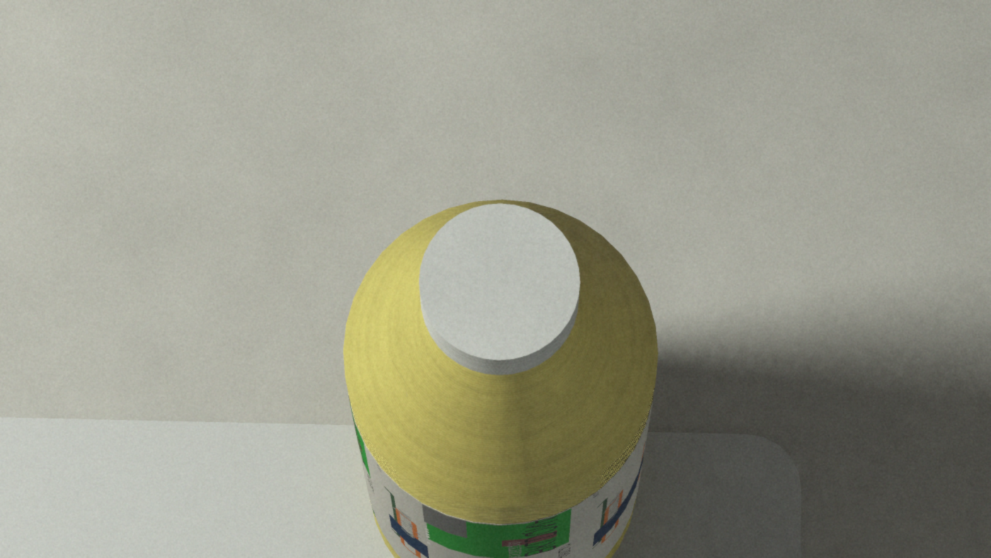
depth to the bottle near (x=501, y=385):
73.3 cm
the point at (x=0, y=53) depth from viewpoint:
93.0 cm
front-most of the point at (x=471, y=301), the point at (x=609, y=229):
The point at (x=471, y=301)
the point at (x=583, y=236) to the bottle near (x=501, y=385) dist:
4.8 cm
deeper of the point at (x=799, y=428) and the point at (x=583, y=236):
The point at (x=799, y=428)
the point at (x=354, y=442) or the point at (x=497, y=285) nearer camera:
The point at (x=497, y=285)
